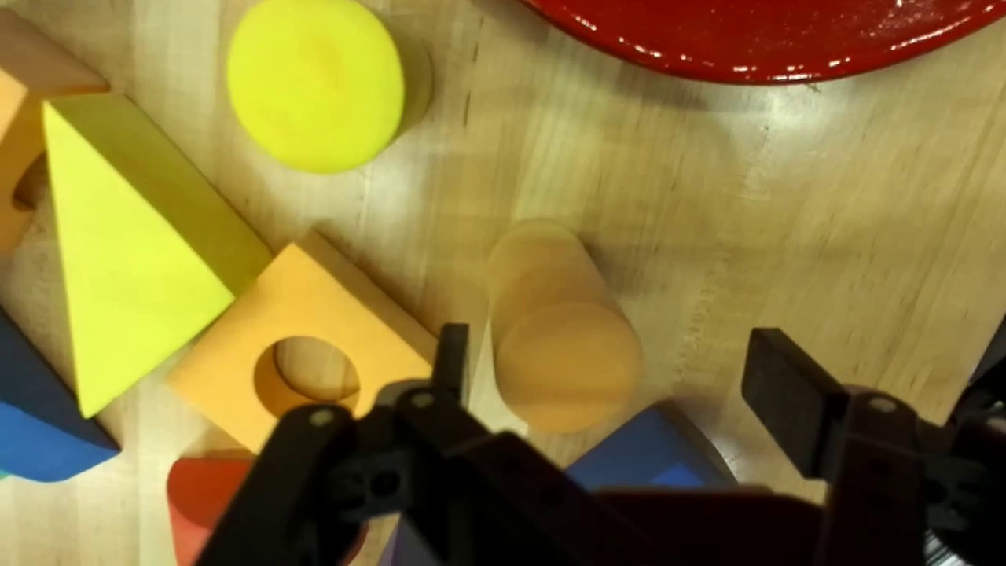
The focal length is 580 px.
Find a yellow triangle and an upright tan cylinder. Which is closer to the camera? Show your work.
Yellow triangle: at (134, 259), depth ≈ 17.3 cm
Upright tan cylinder: at (570, 370), depth ≈ 14.5 cm
Comparison: 14.5 < 17.3
Answer: upright tan cylinder
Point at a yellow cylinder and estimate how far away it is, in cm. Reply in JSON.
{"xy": [314, 86], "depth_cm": 12.2}
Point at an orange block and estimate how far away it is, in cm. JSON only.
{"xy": [295, 303], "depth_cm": 19.6}
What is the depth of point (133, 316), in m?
0.179
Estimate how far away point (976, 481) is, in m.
0.109
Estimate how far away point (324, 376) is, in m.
0.230
